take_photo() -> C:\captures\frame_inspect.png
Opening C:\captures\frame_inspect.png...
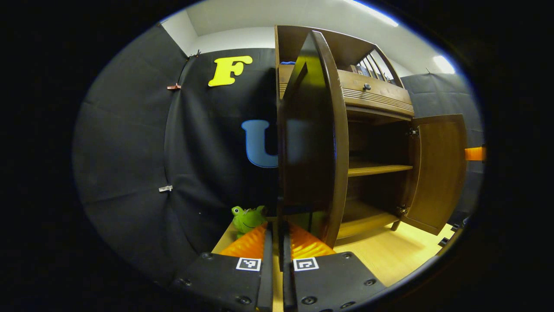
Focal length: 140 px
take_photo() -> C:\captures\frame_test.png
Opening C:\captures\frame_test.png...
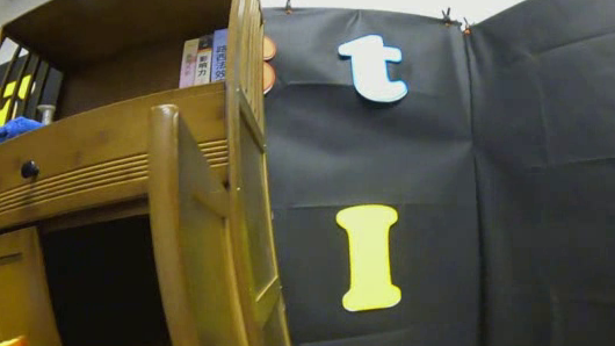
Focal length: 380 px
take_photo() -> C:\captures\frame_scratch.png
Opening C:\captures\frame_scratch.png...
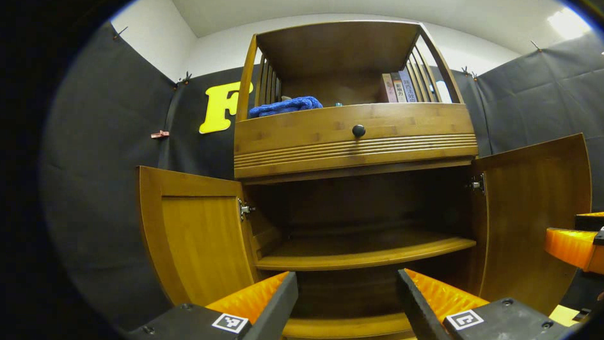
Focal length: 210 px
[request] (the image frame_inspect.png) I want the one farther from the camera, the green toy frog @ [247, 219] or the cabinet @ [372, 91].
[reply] the green toy frog
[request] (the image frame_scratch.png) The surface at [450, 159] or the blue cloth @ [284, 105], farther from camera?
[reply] The blue cloth @ [284, 105] lies farther out.
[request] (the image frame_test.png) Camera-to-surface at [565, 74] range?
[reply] 80.4 centimetres or so.
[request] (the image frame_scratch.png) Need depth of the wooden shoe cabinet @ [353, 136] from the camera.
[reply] It's roughly 41.3 centimetres from the lens.
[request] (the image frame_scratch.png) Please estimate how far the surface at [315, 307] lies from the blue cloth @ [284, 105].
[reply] Roughly 76.1 centimetres in a straight line.
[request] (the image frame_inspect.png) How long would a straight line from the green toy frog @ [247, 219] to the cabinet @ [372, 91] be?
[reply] Somewhere around 69.9 centimetres.
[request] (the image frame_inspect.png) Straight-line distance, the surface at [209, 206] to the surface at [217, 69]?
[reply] Roughly 107.5 centimetres in a straight line.
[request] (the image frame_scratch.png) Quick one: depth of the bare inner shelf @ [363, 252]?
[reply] Estimated at 44.8 centimetres.
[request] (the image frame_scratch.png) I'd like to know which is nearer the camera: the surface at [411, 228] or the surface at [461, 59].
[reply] The nearer one is the surface at [411, 228].
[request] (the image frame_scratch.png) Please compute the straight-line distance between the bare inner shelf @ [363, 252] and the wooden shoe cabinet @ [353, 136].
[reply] Roughly 31.6 centimetres in a straight line.
